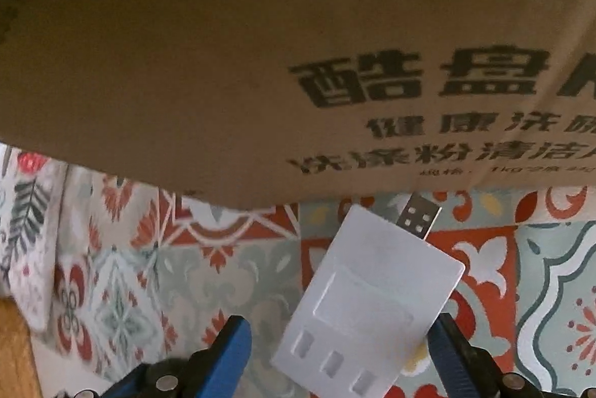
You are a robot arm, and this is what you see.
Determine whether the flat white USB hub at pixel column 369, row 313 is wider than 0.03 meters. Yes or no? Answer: yes
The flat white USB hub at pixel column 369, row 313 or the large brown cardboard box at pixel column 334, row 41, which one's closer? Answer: the large brown cardboard box
